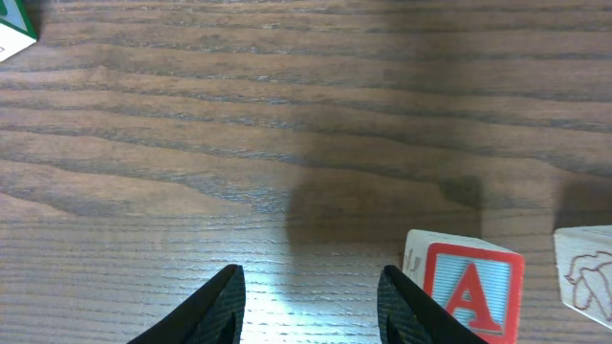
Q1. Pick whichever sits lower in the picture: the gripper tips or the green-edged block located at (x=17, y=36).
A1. the gripper tips

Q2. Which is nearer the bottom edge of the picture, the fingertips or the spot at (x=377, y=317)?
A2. the spot at (x=377, y=317)

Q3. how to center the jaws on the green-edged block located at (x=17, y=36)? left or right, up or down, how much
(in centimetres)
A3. 13.1 to the left, 6.6 up

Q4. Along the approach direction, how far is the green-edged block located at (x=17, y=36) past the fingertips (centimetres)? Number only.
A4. 8.2

